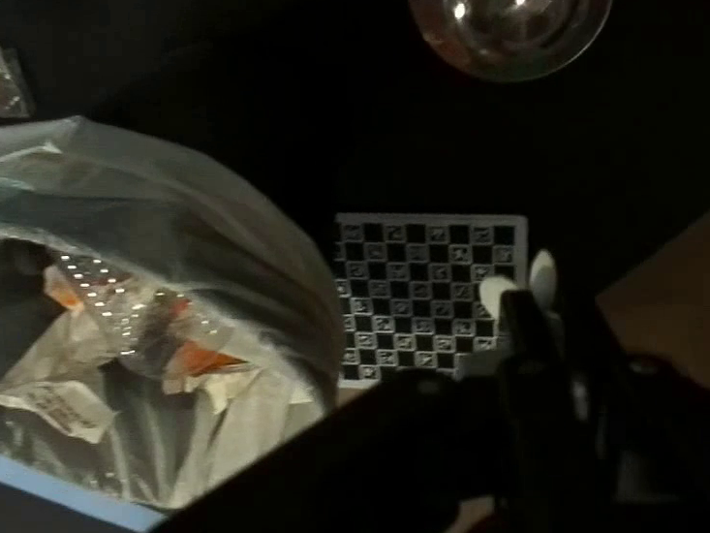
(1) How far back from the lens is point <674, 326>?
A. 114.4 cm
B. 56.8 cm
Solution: B
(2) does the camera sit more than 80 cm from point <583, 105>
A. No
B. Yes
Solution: A
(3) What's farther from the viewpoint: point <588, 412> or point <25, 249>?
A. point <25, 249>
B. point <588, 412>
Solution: A
